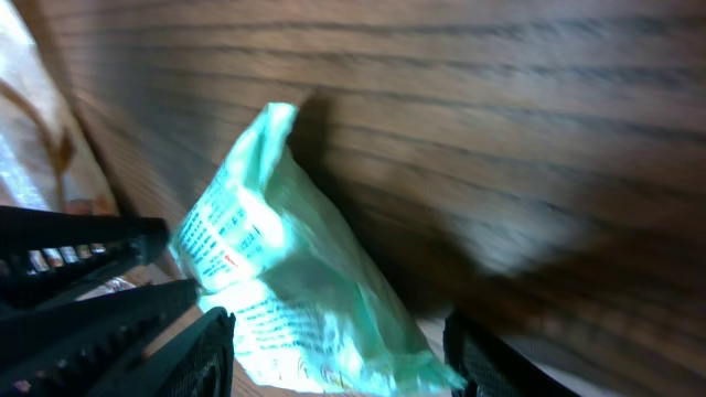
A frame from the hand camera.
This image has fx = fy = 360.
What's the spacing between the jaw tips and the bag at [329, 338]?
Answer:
0.6 centimeters.
